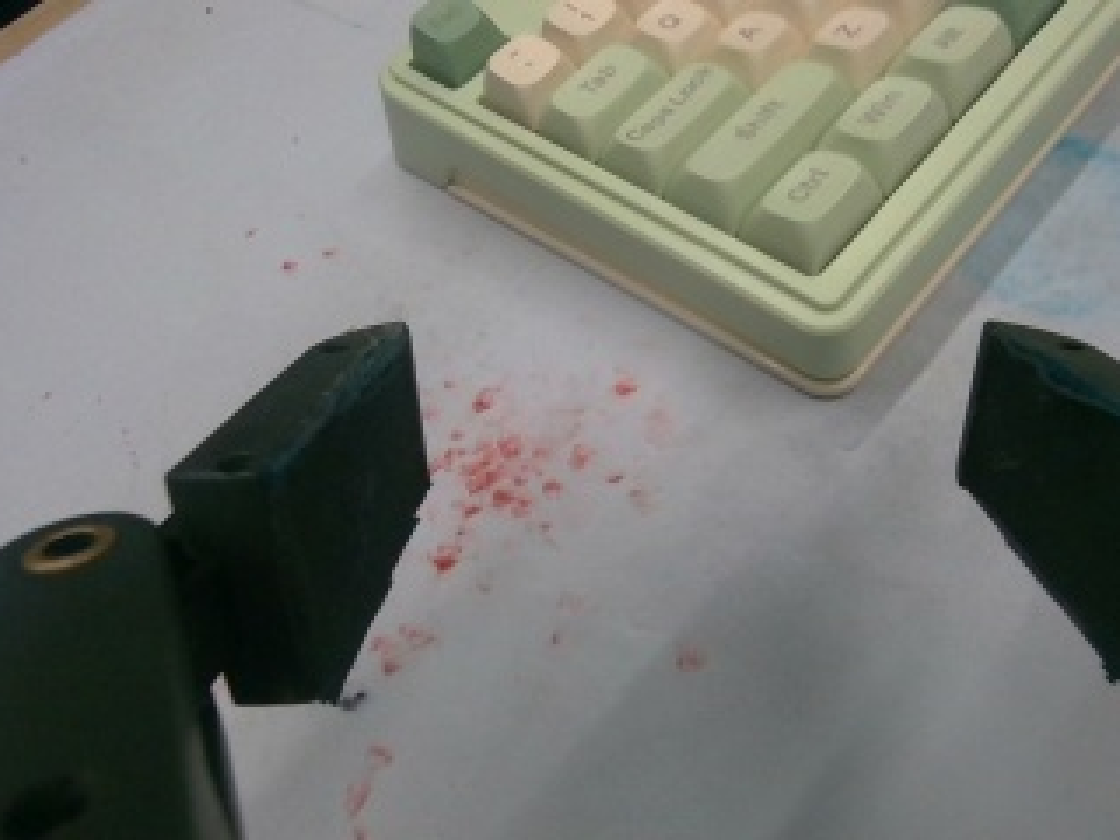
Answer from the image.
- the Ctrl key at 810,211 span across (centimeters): 2
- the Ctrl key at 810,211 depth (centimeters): 13
